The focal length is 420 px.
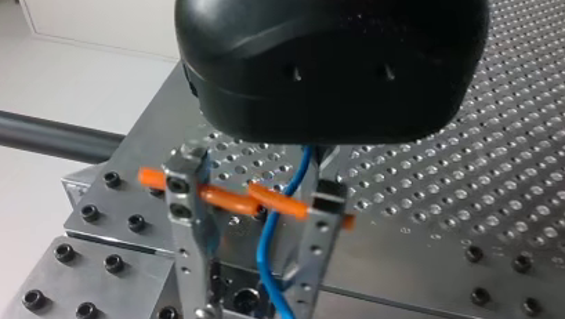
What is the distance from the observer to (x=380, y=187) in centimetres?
30.7

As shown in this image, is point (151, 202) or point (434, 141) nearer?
point (151, 202)

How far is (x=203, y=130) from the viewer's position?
0.333 m

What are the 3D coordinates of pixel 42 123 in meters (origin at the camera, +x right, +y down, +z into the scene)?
(-0.204, -0.030, 0.359)

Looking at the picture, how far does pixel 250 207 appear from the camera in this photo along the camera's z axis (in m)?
0.074

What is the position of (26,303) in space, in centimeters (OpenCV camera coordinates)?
(-13.3, 7.5, 21.7)

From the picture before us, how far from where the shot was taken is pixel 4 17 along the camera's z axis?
1789mm

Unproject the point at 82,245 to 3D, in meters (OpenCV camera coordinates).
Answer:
(-0.119, 0.051, 0.249)

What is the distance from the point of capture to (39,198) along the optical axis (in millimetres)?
1169

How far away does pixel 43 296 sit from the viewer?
0.733 feet

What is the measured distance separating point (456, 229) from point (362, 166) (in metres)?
0.080

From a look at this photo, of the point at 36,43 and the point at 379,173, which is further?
the point at 36,43

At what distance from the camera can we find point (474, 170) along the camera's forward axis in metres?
0.328

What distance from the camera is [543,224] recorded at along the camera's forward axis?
29.5 cm

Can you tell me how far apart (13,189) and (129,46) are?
711 mm

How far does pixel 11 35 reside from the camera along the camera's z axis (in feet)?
5.571

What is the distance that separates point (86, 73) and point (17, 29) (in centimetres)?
45.3

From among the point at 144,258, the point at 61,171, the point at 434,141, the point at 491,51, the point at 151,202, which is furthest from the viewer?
the point at 61,171

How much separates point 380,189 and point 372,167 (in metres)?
0.023

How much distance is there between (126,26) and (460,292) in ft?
5.253

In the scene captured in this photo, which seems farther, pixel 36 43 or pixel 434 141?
pixel 36 43

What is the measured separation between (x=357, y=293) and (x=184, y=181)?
7.80 inches

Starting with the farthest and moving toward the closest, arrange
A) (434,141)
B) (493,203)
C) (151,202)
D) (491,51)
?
1. (491,51)
2. (434,141)
3. (493,203)
4. (151,202)
